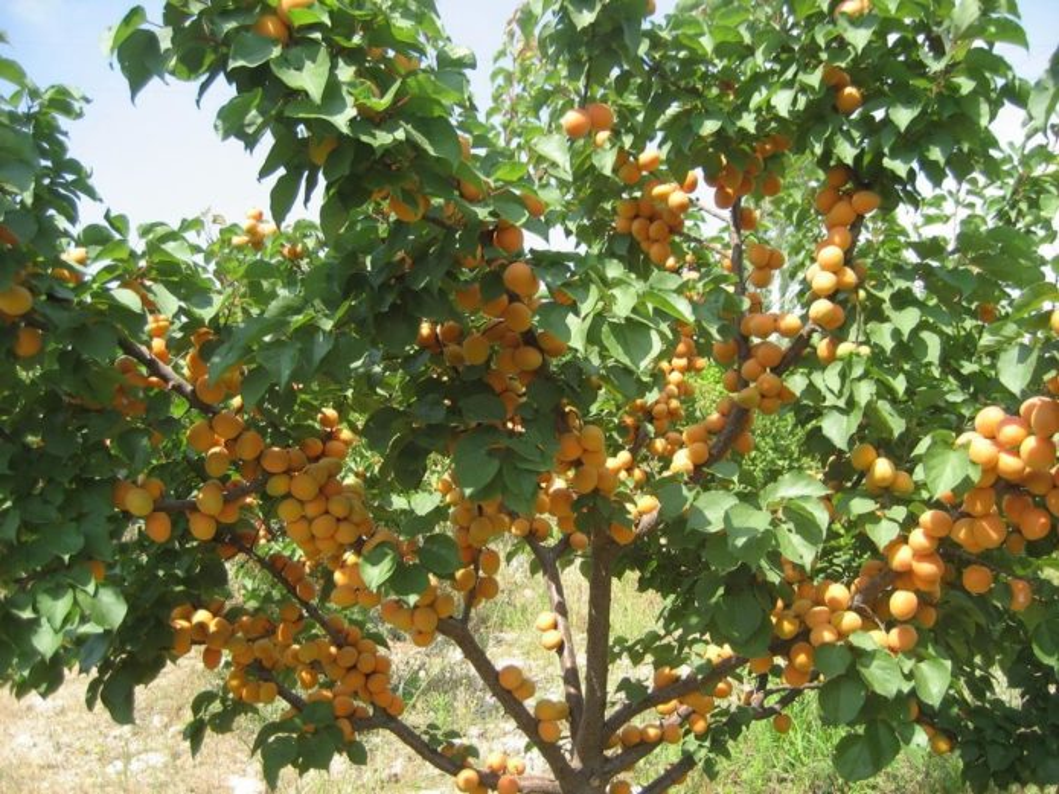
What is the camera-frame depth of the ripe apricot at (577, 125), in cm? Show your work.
Opposite edges: (560, 124), (591, 124)
Real span across the line of sight ~ 6.8 cm
Apparent span = 591 - 560 = 31 px
Focal length ~ 830 px
Distance = focal length * real span / apparent span = 830 * 6.8 / 31 = 182.1 cm
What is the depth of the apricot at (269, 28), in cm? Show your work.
Opposite edges: (254, 23), (289, 37)
Real span across the line of sight ~ 5.7 cm
Apparent span = sqrt((289 - 254)**2 + (37 - 23)**2) = 38 px
Distance = focal length * real span / apparent span = 830 * 5.7 / 38 = 124.5 cm
